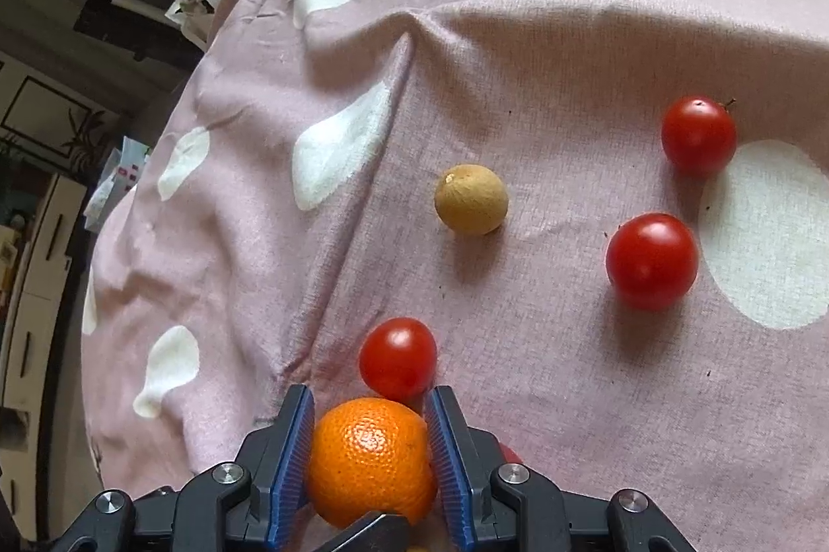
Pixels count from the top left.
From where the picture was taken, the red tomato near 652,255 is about 94 mm away.
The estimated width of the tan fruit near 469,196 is 26 mm.
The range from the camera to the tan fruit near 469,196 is 134 mm.
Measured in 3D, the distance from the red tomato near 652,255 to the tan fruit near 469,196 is 64 mm.
